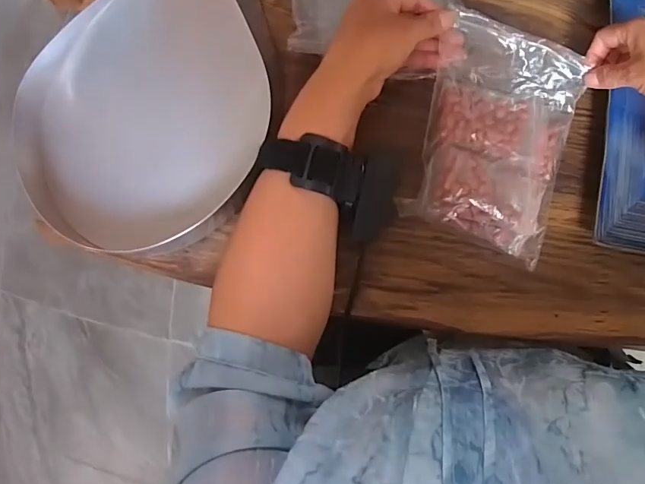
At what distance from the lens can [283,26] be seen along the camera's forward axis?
1.252ft

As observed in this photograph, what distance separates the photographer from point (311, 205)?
0.321 meters

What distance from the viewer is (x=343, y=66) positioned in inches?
11.82

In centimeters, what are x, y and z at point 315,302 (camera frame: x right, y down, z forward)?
(-0.6, 4.3, 33.2)

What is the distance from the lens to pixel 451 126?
1.122 ft

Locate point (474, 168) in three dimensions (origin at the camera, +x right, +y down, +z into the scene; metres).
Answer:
(0.114, -0.055, 0.335)

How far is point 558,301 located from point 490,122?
0.159 metres

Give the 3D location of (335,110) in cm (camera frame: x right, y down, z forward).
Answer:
(0.7, -8.6, 30.4)

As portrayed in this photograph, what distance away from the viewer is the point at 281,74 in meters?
0.368

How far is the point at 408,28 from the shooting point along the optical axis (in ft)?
1.043

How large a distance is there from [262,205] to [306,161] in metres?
0.040

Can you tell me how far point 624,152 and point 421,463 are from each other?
12.19 inches

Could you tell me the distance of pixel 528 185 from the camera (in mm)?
331

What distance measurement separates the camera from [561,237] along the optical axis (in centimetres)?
35.6

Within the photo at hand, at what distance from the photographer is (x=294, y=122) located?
31.0 cm
